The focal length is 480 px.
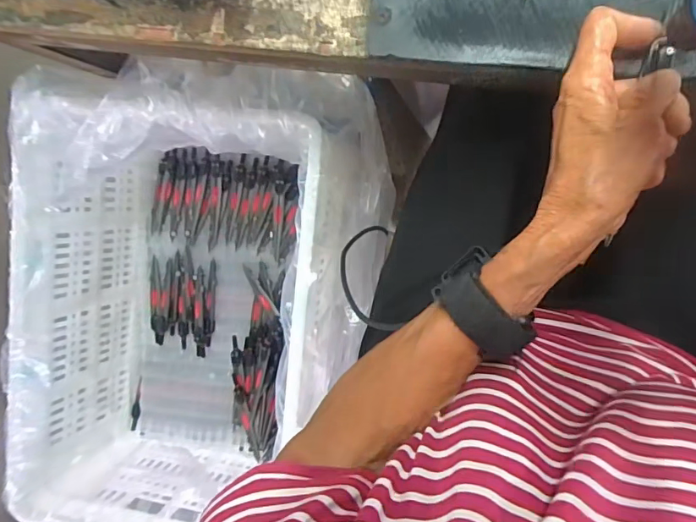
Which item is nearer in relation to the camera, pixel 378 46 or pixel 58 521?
pixel 378 46

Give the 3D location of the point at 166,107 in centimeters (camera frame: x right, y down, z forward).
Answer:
(-17.1, -14.7, 47.6)

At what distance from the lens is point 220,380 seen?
71.9 cm

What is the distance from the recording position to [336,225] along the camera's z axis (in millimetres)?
579

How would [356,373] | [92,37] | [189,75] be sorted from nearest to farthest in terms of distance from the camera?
[356,373] → [92,37] → [189,75]

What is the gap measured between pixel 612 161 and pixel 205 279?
1.930 feet

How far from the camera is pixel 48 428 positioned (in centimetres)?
62.2

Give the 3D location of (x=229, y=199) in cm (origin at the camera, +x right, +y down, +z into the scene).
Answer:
(-16.0, -8.5, 68.1)

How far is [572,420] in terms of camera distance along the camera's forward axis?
26.7 centimetres

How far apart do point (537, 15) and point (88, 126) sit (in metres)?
0.43

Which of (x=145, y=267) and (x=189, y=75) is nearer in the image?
(x=189, y=75)

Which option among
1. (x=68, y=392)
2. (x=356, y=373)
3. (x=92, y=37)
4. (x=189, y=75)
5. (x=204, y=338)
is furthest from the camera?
(x=204, y=338)

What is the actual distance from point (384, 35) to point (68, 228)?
47.2cm

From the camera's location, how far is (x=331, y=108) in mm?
489

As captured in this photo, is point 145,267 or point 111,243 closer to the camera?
point 111,243

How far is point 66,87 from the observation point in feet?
1.68

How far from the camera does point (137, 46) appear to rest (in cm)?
35.8

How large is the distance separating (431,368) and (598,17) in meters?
0.20

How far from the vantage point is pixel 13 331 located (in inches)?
22.14

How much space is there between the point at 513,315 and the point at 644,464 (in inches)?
3.58

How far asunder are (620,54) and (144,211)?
639mm

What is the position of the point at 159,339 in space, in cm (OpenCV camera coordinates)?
(-26.7, 11.2, 72.6)

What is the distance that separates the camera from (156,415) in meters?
0.75
